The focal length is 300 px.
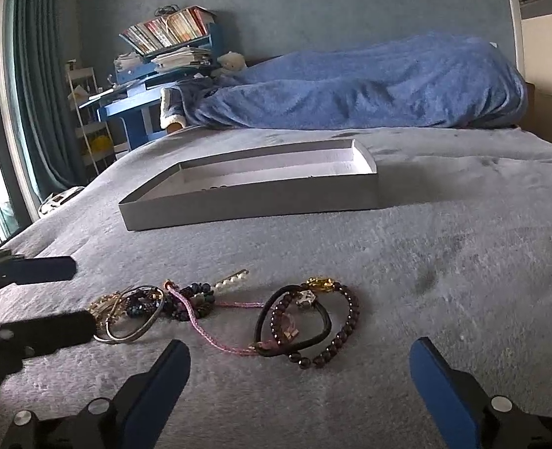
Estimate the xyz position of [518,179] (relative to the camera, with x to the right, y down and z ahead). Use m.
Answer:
(0.350, -0.080, 0.337)

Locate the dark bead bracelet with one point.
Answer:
(340,325)

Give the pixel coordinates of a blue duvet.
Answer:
[350, 83]

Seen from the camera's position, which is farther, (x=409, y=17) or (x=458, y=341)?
(x=409, y=17)

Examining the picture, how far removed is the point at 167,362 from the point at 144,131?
7.527 ft

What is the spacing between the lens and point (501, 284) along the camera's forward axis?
0.519ft

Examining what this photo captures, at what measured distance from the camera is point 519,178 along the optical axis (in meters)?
0.339

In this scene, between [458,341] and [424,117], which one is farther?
[424,117]

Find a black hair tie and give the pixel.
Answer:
[286, 319]

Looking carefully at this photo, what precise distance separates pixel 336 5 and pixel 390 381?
2.001m

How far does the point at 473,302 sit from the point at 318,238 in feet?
0.454

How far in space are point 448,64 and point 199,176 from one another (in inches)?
37.00

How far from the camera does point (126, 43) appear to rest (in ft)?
5.772

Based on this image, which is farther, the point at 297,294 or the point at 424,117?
the point at 424,117

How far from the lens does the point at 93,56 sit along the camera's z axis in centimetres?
184.1

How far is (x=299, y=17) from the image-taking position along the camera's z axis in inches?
61.77

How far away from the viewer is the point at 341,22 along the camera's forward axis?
153.0 centimetres

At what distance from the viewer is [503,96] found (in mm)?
716

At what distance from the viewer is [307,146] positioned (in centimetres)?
46.1

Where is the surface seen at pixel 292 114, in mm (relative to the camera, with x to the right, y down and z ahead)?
(54, -401, 1053)
